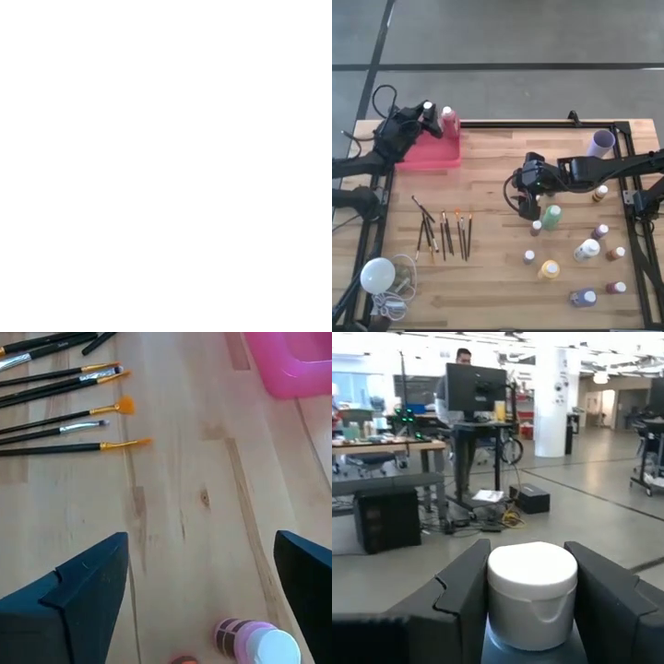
How far is the small pink-labelled bottle at (255, 641) from the fingertips, broken down into sideways, up-down and forward-back, in mm? Answer in JSON. Count right and down and forward as positive. -> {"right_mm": 35, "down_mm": 91, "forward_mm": 42}
